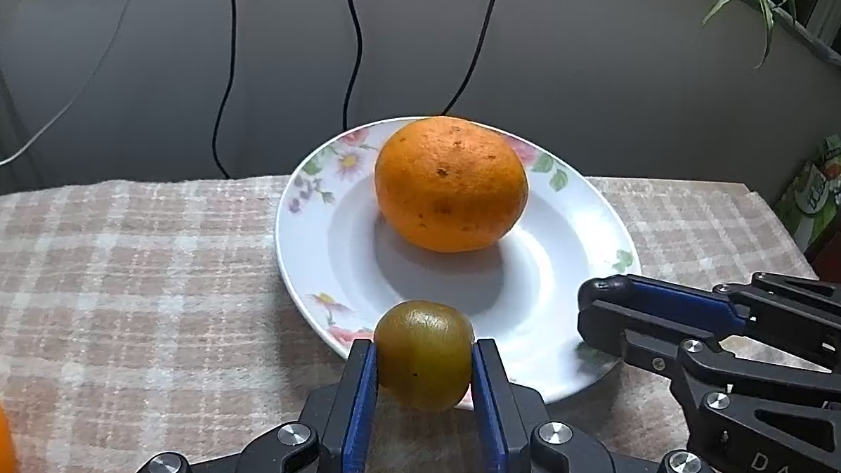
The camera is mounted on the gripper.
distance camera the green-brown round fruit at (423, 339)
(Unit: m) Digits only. 0.114
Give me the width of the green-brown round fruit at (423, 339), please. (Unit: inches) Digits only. 1.0
